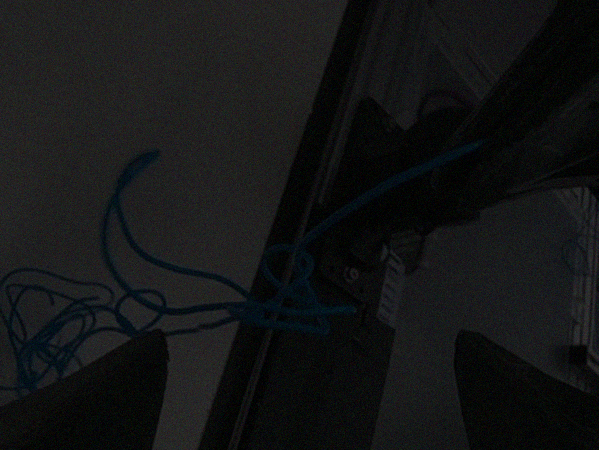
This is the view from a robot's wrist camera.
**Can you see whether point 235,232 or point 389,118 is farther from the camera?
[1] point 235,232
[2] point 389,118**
[2]

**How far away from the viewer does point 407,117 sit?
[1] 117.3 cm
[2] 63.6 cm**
[2]

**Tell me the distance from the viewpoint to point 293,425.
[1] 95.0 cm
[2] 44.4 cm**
[2]

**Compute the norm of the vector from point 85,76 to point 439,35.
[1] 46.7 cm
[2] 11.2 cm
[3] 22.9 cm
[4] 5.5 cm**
[1]

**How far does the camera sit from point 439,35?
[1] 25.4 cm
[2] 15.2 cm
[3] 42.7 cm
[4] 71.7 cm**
[4]

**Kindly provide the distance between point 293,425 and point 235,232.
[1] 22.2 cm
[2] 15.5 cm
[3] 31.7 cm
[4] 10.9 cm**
[2]

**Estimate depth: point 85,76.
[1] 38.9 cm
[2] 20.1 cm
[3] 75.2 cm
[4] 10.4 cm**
[1]

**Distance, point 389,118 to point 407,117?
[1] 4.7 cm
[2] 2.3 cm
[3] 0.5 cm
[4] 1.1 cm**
[1]

